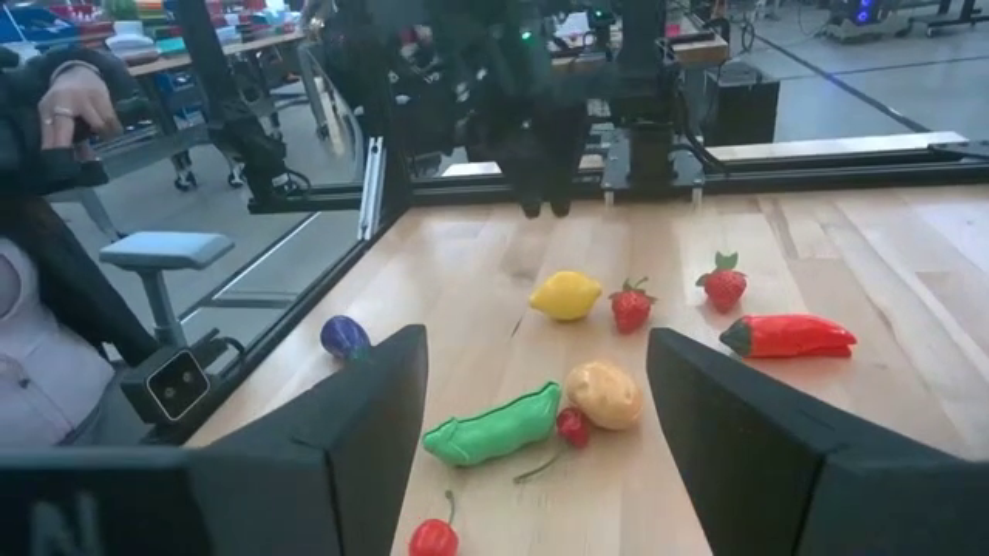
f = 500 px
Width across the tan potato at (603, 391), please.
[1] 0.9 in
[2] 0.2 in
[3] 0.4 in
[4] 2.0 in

[4]

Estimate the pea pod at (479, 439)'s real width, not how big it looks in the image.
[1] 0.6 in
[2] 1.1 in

[2]

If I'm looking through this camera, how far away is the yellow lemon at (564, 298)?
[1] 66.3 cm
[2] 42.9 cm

[2]

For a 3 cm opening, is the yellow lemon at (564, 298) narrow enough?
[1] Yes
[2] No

[2]

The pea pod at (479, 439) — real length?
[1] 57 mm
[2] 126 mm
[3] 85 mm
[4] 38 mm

[3]

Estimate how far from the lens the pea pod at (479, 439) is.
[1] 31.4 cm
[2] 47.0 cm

[1]

